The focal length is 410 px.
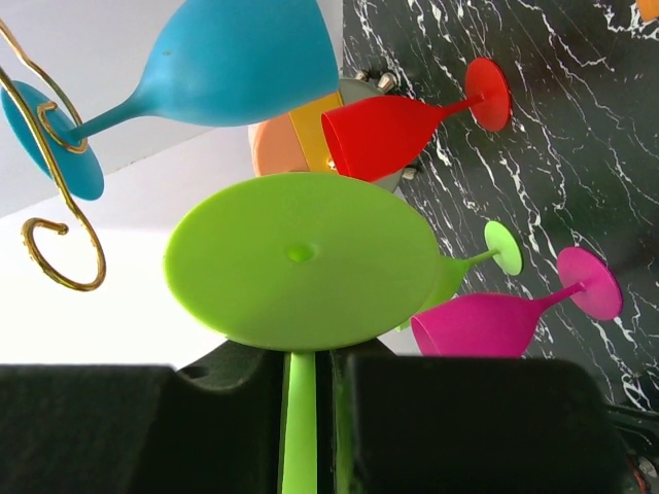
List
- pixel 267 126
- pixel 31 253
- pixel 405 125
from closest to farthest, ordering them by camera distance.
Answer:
pixel 31 253, pixel 405 125, pixel 267 126

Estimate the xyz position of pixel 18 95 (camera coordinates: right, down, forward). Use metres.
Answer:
(-0.129, -0.065, 0.166)

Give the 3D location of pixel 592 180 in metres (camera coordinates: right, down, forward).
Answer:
(0.209, -0.056, 0.320)

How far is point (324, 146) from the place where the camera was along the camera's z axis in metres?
0.608

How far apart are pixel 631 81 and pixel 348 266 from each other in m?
0.263

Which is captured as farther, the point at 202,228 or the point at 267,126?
the point at 267,126

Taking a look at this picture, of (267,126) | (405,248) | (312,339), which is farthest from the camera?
(267,126)

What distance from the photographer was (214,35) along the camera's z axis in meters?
0.206

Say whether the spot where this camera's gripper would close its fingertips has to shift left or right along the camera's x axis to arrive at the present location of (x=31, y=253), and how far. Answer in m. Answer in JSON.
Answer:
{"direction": "left", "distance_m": 0.112}

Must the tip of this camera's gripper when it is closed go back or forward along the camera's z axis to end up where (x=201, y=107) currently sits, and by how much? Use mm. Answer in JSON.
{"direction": "forward", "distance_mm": 76}

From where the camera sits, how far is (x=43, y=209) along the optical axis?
0.891 meters

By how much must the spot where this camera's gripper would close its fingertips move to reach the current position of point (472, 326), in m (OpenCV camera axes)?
(0.127, 0.047, 0.189)

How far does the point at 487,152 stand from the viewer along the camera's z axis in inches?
17.86

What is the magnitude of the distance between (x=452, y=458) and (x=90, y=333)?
0.952m

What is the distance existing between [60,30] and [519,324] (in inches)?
28.48

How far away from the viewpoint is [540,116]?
0.347 meters

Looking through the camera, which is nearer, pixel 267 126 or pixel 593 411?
pixel 593 411

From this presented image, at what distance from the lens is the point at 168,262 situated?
10.5 centimetres

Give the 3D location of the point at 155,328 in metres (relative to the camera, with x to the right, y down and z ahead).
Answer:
(-0.355, 0.159, 0.821)

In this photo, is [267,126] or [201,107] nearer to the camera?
[201,107]

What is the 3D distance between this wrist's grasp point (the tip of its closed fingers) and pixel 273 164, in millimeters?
487

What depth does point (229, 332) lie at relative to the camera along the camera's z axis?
0.089 m

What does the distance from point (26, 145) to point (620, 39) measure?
34.9cm

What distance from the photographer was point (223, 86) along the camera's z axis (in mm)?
216

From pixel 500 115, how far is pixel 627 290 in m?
0.194

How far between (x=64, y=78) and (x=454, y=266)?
2.248ft

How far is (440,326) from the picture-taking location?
0.342m
